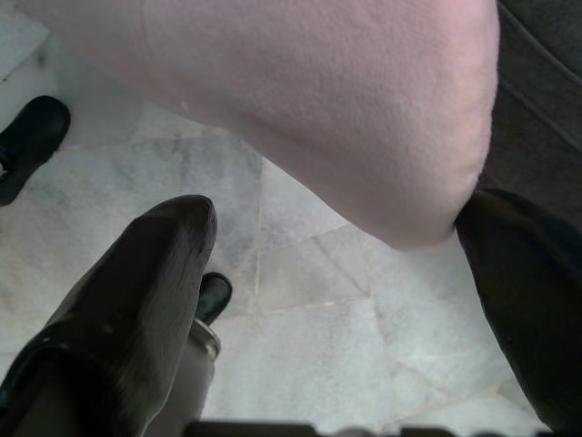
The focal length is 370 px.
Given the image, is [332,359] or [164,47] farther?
[332,359]

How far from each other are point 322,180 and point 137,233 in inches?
1.75

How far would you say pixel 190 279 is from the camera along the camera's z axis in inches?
3.21

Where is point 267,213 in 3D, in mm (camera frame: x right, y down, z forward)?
(-39, 6, 626)

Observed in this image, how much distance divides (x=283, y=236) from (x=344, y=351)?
0.239m

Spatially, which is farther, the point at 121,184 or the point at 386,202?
the point at 121,184

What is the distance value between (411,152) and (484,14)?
0.090ft

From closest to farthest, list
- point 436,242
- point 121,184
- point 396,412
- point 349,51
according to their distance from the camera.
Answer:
point 349,51 → point 436,242 → point 121,184 → point 396,412

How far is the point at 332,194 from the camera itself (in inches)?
3.73

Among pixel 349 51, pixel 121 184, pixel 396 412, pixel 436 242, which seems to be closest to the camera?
pixel 349 51

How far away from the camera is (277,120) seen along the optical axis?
0.267ft

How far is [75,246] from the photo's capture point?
59.8 cm

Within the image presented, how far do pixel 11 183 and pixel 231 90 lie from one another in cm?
63.5

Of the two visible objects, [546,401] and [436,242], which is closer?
[546,401]

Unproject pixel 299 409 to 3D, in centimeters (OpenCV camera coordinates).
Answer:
(1.6, 35.7, 65.3)

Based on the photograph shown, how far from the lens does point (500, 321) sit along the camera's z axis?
8.1 centimetres

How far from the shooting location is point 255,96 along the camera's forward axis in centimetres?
8.0

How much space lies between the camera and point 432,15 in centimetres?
6.3

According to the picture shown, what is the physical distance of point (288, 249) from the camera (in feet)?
2.081

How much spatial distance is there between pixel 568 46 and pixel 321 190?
0.882 feet

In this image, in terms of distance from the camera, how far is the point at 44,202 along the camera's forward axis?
0.588 meters

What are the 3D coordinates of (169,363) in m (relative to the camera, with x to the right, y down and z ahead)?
(-0.023, 0.030, 0.071)

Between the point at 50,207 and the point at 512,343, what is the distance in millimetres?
673
